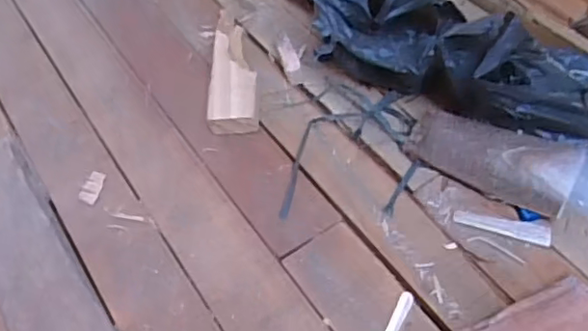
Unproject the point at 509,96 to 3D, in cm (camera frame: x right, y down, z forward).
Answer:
(22.3, -7.1, 62.3)

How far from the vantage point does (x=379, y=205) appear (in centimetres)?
66.3

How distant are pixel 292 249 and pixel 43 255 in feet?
0.915

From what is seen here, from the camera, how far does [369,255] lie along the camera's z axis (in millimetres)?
628

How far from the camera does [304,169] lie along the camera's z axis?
2.293 ft

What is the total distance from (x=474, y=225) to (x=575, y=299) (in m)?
0.122

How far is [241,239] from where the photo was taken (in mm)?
656

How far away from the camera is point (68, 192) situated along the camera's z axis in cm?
71.0

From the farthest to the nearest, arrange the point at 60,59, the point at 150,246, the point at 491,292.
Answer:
the point at 60,59
the point at 150,246
the point at 491,292

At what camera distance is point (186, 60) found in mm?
819

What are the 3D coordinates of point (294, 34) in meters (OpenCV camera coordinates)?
(0.001, -0.183, 0.828)

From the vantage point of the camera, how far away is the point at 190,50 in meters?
0.831

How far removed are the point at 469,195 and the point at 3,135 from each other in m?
0.596

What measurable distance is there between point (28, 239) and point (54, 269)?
0.057 meters

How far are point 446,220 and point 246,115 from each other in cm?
26.1

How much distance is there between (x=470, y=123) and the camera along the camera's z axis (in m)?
0.682

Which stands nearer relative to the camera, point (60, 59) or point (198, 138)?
point (198, 138)

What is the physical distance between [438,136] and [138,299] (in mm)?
377

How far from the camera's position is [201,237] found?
2.162 feet

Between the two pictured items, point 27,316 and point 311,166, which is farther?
point 311,166

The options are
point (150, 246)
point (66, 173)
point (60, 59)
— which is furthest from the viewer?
point (60, 59)

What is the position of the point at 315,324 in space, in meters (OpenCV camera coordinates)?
(0.021, 0.157, 0.592)

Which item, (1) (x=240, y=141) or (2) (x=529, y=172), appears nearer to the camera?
(2) (x=529, y=172)
